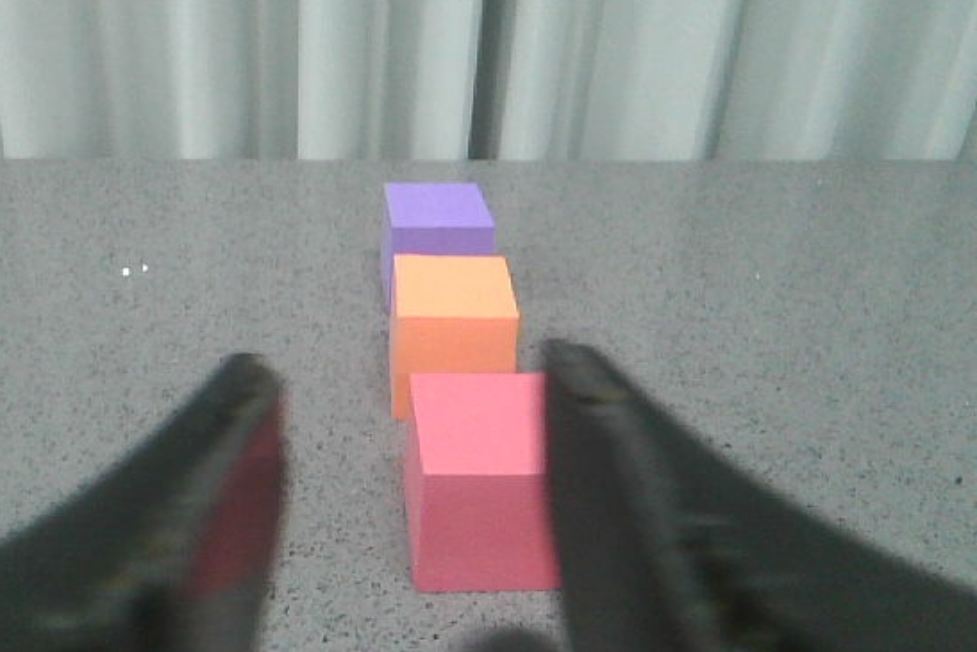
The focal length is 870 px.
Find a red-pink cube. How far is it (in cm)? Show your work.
Position in the image: (474, 454)
Opposite edges: (468, 373), (486, 590)
Apparent size = sqrt((486 - 468)^2 + (590 - 373)^2) = 218 px
Actual size: about 8.5 cm
Depth = focal length * actual size / apparent size = 870 * 8.5 / 218 = 33.9 cm
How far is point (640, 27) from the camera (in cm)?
73.7
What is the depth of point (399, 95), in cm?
74.1
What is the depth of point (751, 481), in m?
0.085
